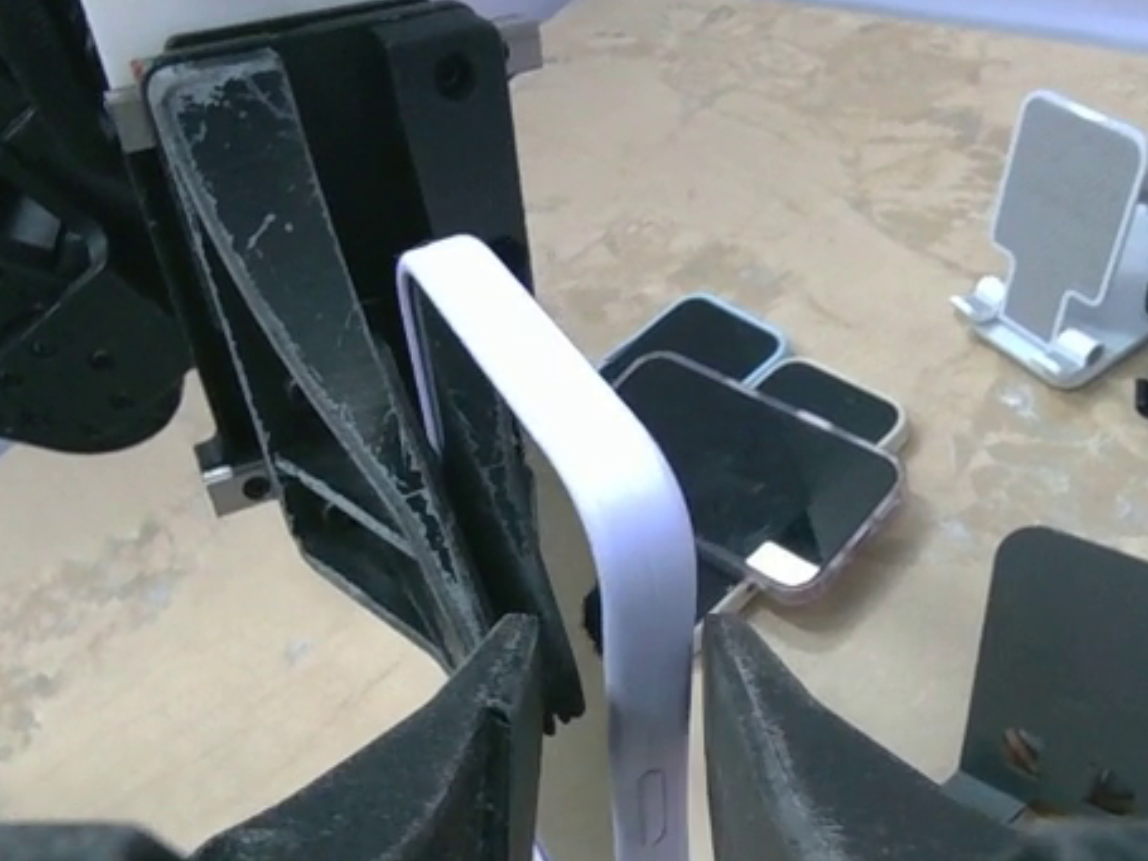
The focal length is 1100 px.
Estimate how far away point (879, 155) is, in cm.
59.9
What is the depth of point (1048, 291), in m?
0.447
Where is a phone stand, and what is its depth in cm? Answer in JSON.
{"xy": [1106, 231], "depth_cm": 41.2}
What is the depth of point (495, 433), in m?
0.152
